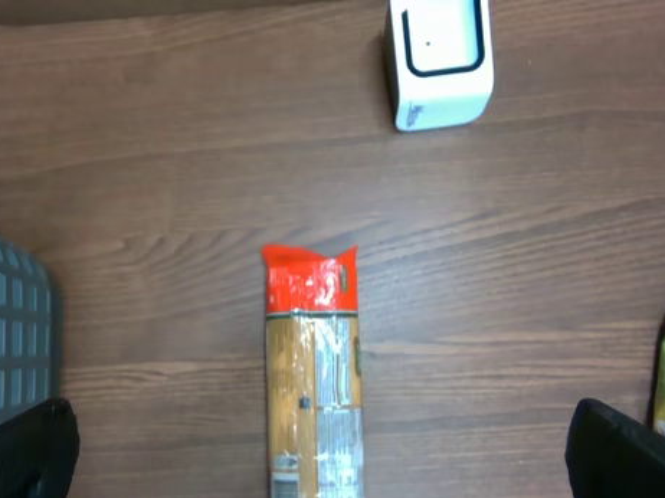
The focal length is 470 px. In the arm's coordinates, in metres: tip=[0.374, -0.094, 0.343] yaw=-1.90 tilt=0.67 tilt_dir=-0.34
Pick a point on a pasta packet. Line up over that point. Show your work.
Pasta packet: at (315, 389)
Spot straight below the gripper: (310, 378)
Offset right in the image ≈ 0.005 m
Offset up in the image ≈ -0.009 m
Image right, in the arm's axes = (cos(yaw), sin(yaw)) = (cos(-1.90), sin(-1.90)) = (-0.323, -0.946)
Image up, in the arm's axes = (-sin(yaw), cos(yaw)) = (0.946, -0.323)
Move = offset right × image right + offset up × image up = 0.005 × (-0.323, -0.946) + (-0.009) × (0.946, -0.323) = (-0.010, -0.002) m
New position = tip + move = (0.374, -0.094) + (-0.010, -0.002) = (0.364, -0.096) m
Distance to move = √((-0.010)² + (-0.002)²) = 0.010 m
Already lined up (within 0.02 m)? 0.010 < 0.02, so yes
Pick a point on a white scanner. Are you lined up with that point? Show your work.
White scanner: at (441, 61)
Spot straight below the gripper: (310, 378)
Offset right in the image ≈ 0.118 m
Offset up in the image ≈ 0.285 m
Image right, in the arm's axes = (cos(yaw), sin(yaw)) = (cos(-1.90), sin(-1.90)) = (-0.323, -0.946)
Image up, in the arm's axes = (-sin(yaw), cos(yaw)) = (0.946, -0.323)
Move = offset right × image right + offset up × image up = 0.118 × (-0.323, -0.946) + 0.285 × (0.946, -0.323) = (0.231, -0.204) m
New position = tip + move = (0.374, -0.094) + (0.231, -0.204) = (0.605, -0.298) m
Distance to move = √(0.231² + (-0.204)²) = 0.308 m
Lined up (within 0.02 m)? 0.308 ≥ 0.02, so no
